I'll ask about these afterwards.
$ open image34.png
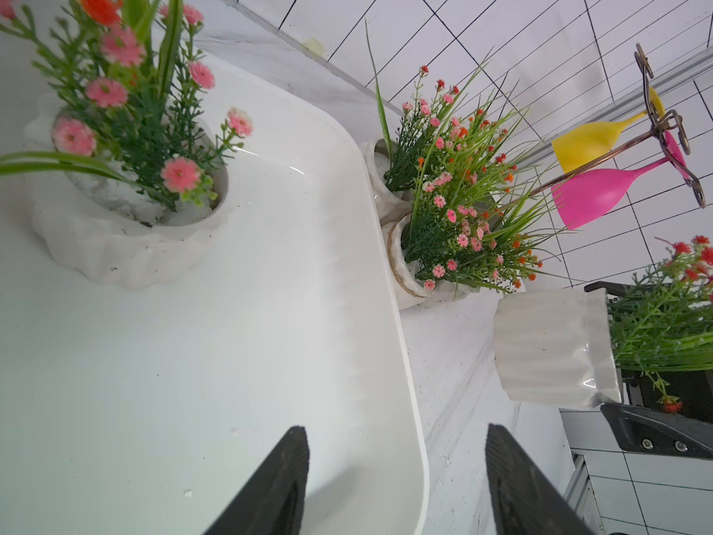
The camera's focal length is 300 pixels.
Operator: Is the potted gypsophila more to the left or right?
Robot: left
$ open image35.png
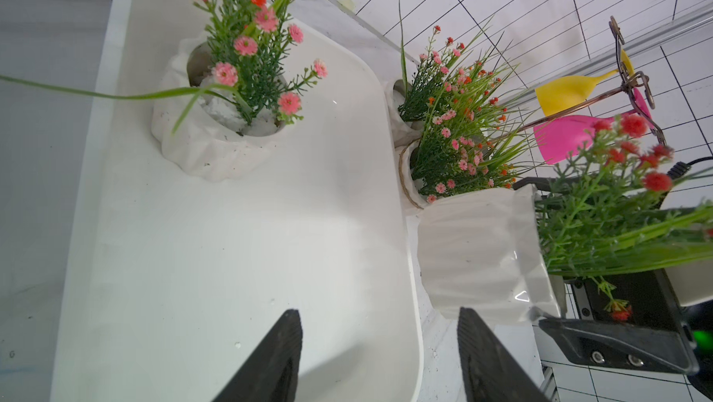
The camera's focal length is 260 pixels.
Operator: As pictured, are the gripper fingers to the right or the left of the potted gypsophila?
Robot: left
